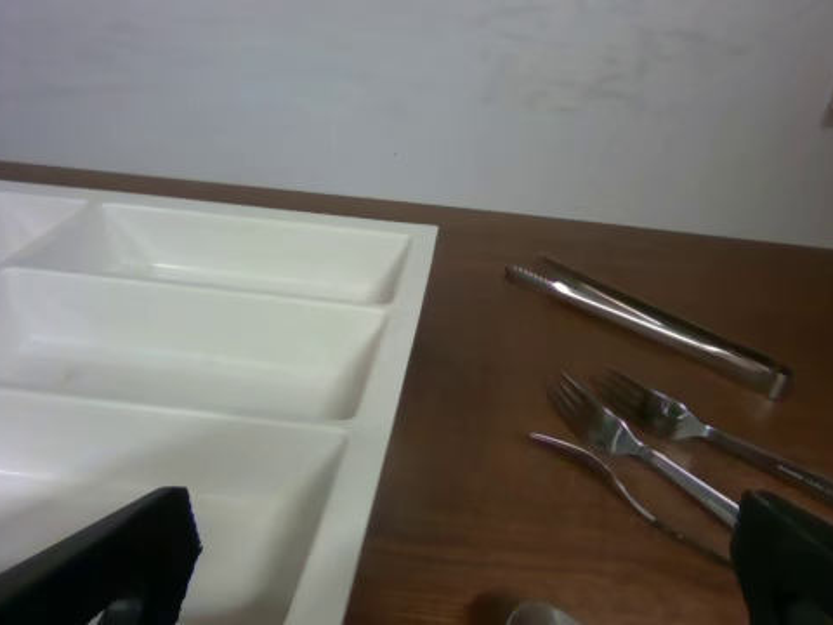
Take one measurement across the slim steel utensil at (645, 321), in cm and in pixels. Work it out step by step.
Real size ≈ 19.1 cm
Endpoints: (550, 278), (786, 384)
Size in pixels = √((786 - 550)² + (384 - 278)²) = 259 px
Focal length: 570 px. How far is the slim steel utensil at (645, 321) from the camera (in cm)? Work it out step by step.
Distance = focal length · real size / size in pixels = 570 · 19.1 / 259 = 42.0 cm
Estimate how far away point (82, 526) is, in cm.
25.2
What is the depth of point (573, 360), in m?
0.40
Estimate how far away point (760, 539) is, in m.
0.09
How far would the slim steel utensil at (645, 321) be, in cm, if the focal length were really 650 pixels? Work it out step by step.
Distance = focal length · real size / size in pixels = 650 · 19.1 / 259 = 47.9 cm
